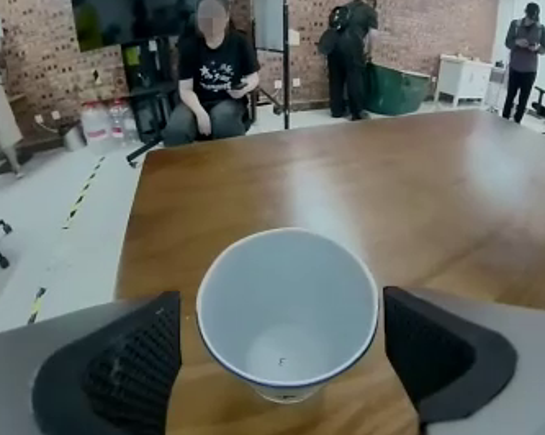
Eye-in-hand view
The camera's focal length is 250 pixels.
1. What is the distance between the camera and pixel (292,118)?
2.76m from the camera.
2. Depth comparison between pixel (205,295) and pixel (72,56): which is farther?
It's pixel (72,56).
3. Give me the depth of pixel (290,113).
It's about 2.92m away.
4. What's the range from the camera to pixel (254,35)?
The depth is 2.24m.
5. How far does pixel (292,118) sit from pixel (254,35)?
approx 1.06m
6. At what distance from the camera does pixel (313,46) appear?
I'd estimate 2.55m.
7. Estimate the camera's range to pixel (400,28).
Roughly 2.67m from the viewpoint.
